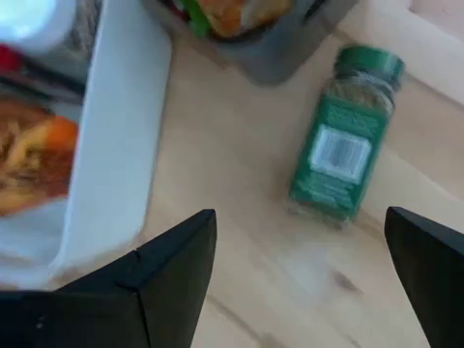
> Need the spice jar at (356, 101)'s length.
10 cm
